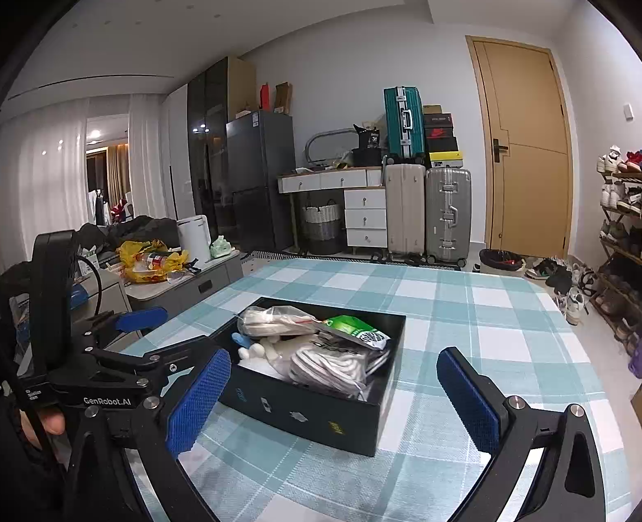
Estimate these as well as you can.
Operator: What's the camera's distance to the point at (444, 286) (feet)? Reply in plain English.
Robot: Depth: 1.5 feet.
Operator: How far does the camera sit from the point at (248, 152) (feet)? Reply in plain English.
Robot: It's about 7.5 feet away.
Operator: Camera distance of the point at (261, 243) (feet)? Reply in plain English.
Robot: Approximately 8.4 feet.
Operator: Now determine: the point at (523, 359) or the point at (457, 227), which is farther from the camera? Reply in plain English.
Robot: The point at (457, 227).
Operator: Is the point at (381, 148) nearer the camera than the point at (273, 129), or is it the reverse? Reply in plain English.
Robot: The point at (381, 148) is closer.
